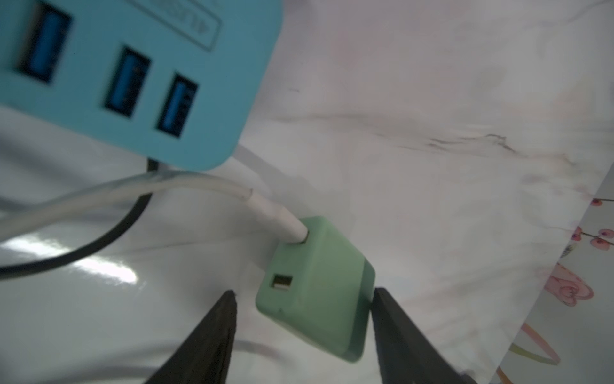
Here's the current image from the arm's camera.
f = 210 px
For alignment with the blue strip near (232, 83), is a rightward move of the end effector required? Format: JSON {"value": false}
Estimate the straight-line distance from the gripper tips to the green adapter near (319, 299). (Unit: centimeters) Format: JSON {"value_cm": 2.2}
